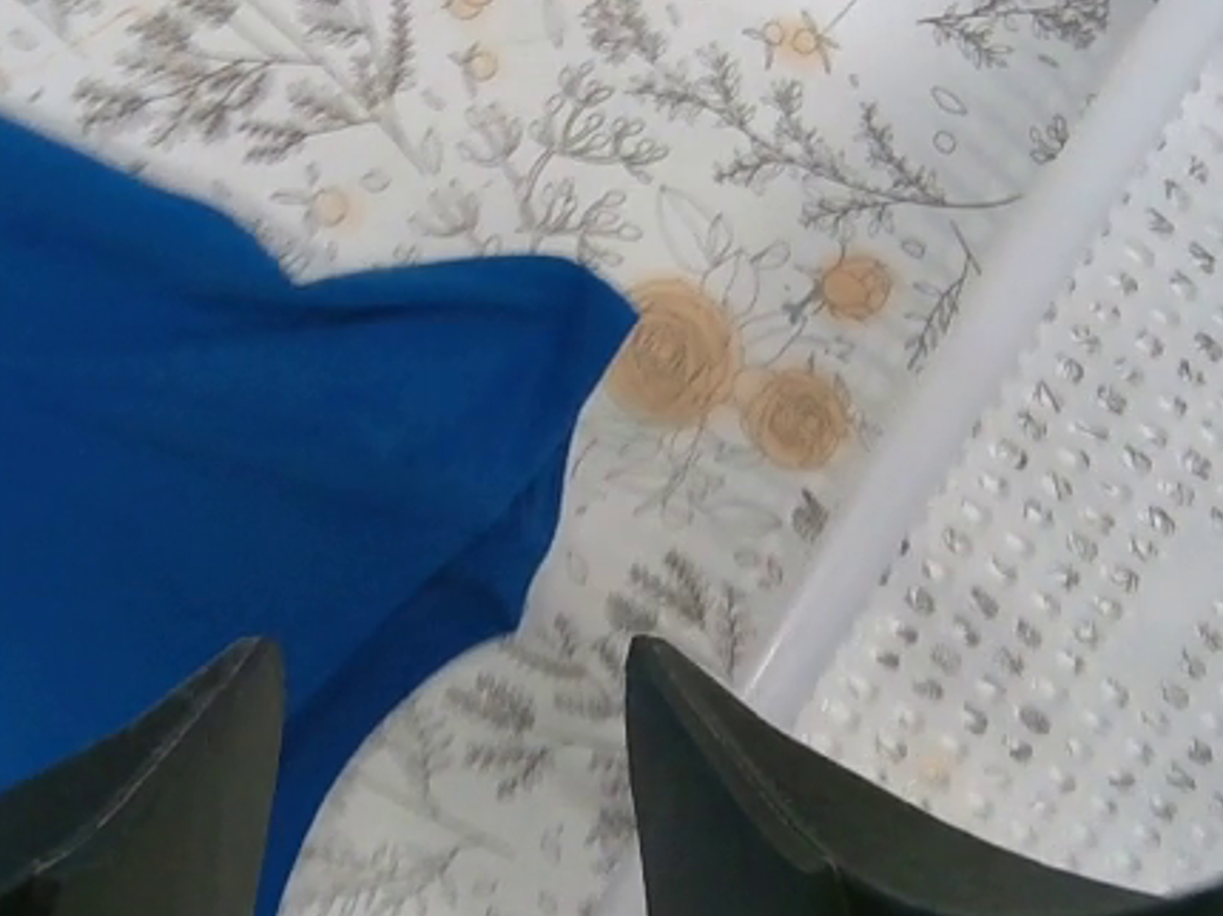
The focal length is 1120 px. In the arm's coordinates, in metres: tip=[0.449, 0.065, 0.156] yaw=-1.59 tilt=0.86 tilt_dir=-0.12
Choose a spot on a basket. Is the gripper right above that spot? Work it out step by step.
Basket: pixel (1147, 536)
Spot straight below the gripper: (402, 585)
Gap right in the image ~ 0.212 m
Gap up in the image ~ 0.011 m
Image right, in the arm's axes = (cos(yaw), sin(yaw)) = (cos(-1.59), sin(-1.59)) = (-0.019, -1.000)
Image up, in the arm's axes = (-sin(yaw), cos(yaw)) = (1.000, -0.019)
Move = gap right * image right + gap up * image up = 0.212 * (-0.019, -1.000) + 0.011 * (1.000, -0.019) = (0.007, -0.212) m
Goal = tip + move = (0.449, 0.065) + (0.007, -0.212) = (0.456, -0.147) m
Length of the move = sqrt(0.007**2 + (-0.212)**2) = 0.212 m
Lined up (within 0.02 m)? 0.212 >= 0.02, so no
